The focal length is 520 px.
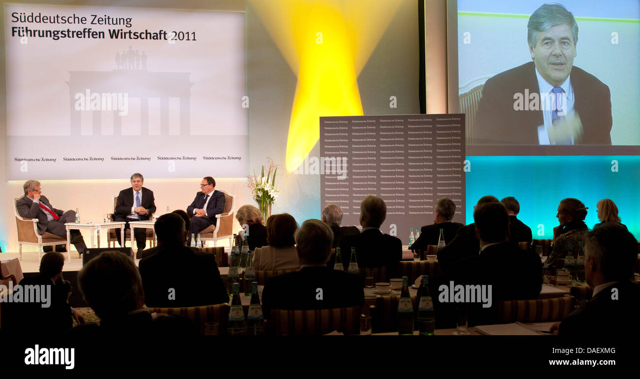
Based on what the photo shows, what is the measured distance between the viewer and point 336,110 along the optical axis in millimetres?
8805

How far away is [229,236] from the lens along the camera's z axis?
797cm

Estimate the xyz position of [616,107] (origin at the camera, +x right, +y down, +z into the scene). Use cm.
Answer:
(497, -138, 870)

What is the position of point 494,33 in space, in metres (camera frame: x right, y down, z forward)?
(2.85, -2.55, 8.45)

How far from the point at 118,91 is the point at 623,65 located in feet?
27.3

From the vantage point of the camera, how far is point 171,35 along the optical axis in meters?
8.41

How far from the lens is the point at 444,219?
15.3 feet

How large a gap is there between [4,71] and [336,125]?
521 centimetres

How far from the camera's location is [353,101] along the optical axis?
8.84 m

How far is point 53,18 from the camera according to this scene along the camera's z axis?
26.7ft

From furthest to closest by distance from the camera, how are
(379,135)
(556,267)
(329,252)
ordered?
1. (379,135)
2. (556,267)
3. (329,252)

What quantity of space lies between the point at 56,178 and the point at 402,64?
5.98 metres

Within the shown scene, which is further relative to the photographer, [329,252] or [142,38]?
[142,38]

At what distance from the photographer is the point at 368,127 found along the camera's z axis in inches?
299

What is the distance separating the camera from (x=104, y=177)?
8.27 m

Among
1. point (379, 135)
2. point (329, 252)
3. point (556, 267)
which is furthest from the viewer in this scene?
point (379, 135)

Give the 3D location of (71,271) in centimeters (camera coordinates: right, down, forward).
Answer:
(-274, 91, 571)

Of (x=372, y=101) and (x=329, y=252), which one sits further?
(x=372, y=101)

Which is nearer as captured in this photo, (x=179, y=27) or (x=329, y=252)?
(x=329, y=252)

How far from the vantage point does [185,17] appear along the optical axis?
332 inches

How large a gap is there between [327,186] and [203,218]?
74.9 inches

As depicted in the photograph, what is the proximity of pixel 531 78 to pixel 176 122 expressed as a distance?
582 cm

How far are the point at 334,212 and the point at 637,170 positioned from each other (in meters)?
6.89
